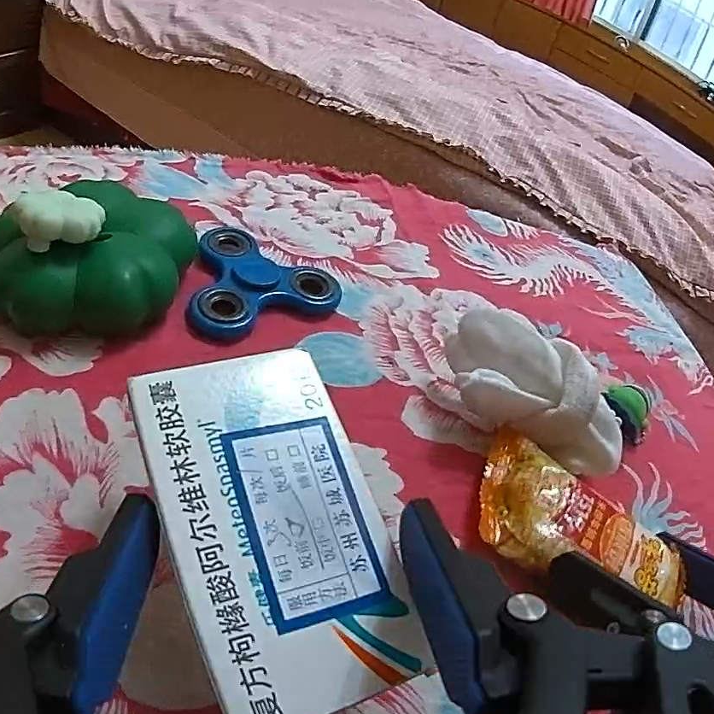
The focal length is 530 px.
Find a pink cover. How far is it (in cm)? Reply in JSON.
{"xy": [312, 28], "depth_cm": 95.9}
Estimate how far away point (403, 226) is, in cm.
31.3
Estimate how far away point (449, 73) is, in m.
1.045
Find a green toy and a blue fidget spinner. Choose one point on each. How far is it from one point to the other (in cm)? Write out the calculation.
Green toy: pixel (50, 283), depth ≈ 18.0 cm
Blue fidget spinner: pixel (249, 283), depth ≈ 22.5 cm
Offset across the image ≈ 7.2 cm
Depth offset = 22.5 - 18.0 = 4.5 cm
Straight-line distance = √(offset across the image² + depth offset²) = √(7.2² + 4.5²) = 8.5 cm
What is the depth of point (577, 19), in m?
2.240
